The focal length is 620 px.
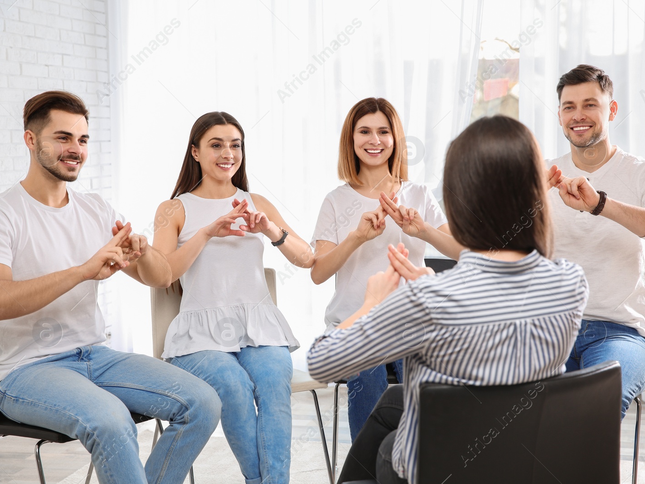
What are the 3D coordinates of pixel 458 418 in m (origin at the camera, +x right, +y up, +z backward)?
(0.24, -0.32, -1.12)

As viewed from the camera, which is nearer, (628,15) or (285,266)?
(628,15)

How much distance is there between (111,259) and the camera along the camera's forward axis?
182 cm

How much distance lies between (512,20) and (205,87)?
1773 mm

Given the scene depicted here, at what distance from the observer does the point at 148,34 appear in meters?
3.76

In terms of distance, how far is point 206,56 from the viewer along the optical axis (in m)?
3.71

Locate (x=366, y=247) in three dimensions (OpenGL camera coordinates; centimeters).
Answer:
(17, -2, -232)

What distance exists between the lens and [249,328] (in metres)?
2.18

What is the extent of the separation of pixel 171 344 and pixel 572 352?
139 centimetres

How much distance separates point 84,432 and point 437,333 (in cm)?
107

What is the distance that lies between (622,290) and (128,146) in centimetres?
289

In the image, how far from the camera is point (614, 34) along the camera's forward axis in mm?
3124

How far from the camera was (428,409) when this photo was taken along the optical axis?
43.9 inches

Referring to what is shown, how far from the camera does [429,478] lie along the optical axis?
1145mm

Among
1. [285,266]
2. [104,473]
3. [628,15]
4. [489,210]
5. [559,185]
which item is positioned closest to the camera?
[489,210]

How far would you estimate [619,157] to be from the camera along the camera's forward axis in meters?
2.26

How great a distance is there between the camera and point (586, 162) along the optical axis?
2.30 m

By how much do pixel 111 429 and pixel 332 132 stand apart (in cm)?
229

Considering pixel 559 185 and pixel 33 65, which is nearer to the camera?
pixel 559 185

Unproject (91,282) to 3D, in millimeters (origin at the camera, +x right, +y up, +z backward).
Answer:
(-756, -133, -2034)

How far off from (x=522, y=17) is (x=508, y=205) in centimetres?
244

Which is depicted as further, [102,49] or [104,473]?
[102,49]

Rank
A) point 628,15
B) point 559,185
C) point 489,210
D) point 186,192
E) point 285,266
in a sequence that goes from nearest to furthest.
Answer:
point 489,210 < point 559,185 < point 186,192 < point 628,15 < point 285,266
